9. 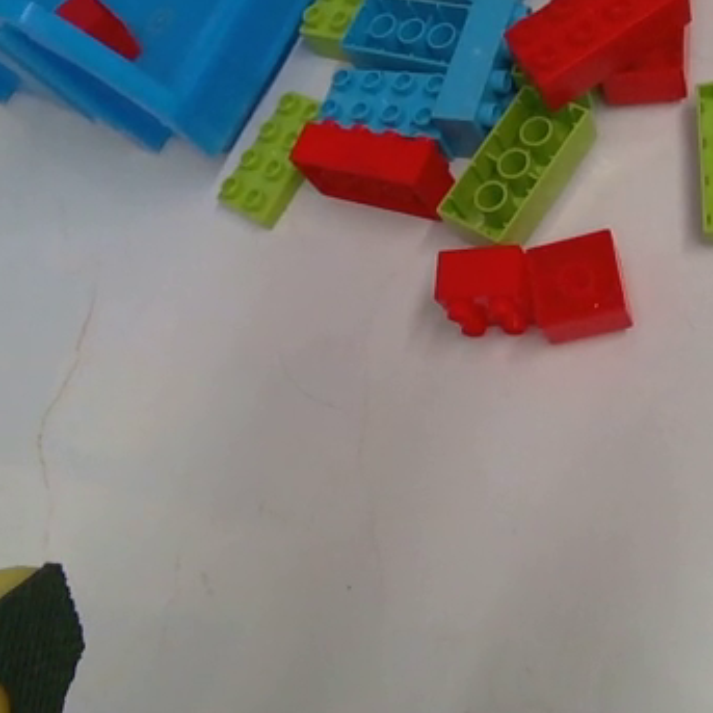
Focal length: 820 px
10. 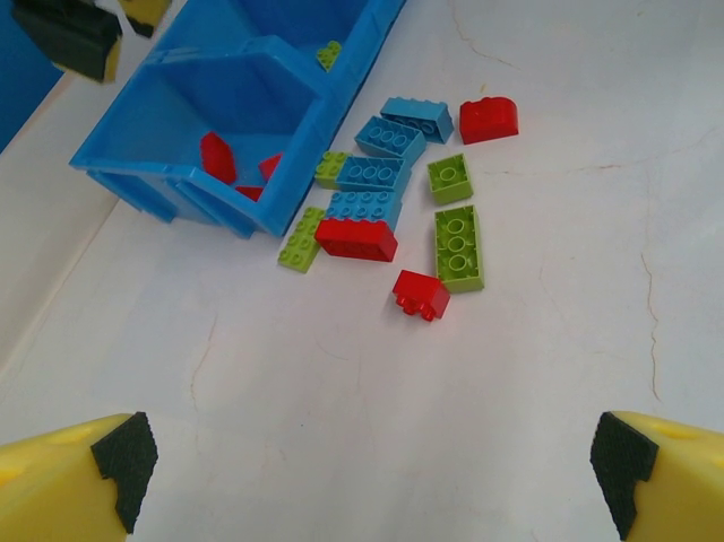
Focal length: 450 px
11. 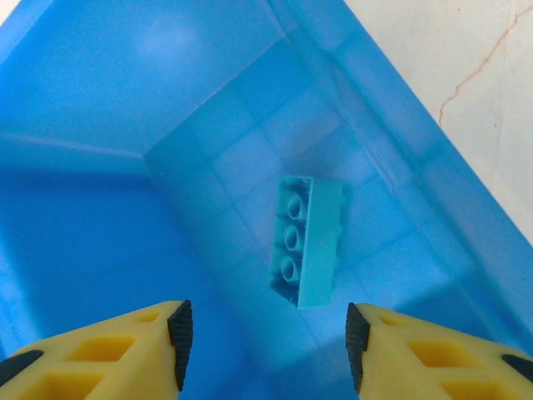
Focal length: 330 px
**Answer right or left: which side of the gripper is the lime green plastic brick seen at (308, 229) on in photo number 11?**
right

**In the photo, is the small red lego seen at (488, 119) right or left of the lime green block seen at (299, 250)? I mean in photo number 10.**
right

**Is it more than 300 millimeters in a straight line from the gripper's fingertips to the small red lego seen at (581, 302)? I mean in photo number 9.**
no

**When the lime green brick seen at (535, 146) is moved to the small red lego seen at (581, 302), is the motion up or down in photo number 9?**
down

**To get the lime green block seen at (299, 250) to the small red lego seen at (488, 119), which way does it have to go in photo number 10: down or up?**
up

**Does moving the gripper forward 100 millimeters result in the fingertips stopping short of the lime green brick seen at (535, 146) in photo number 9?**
yes

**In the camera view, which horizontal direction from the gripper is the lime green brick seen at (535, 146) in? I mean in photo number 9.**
right

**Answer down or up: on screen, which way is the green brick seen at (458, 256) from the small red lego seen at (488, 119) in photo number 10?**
down

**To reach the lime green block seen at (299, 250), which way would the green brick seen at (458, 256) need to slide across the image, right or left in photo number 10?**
left

